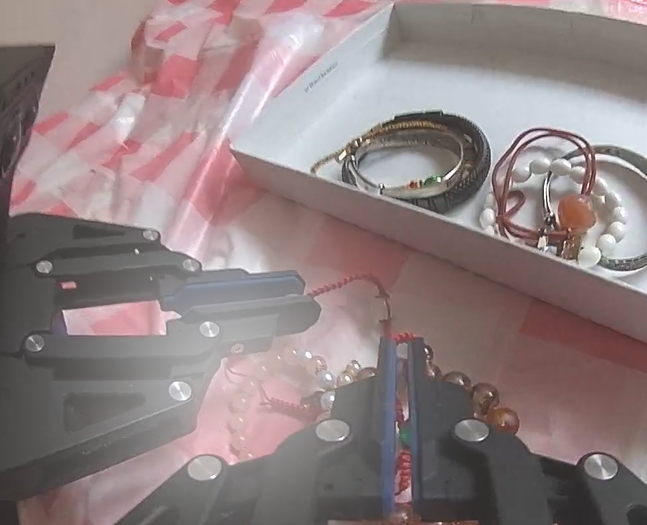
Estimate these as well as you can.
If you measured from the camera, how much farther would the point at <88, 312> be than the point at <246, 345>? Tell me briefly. Approximately 93 millimeters.
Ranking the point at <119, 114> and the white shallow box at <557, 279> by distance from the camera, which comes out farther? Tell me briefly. the point at <119, 114>
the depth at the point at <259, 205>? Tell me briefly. Maybe 247 millimeters.
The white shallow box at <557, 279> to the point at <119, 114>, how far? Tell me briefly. Somewhere around 481 millimeters.
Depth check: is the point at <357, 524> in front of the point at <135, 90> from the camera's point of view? yep
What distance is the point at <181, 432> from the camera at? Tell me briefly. 111 millimeters, roughly.
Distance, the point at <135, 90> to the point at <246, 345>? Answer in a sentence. It's about 465 millimeters.
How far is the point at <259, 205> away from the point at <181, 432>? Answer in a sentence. The distance is about 161 millimeters.
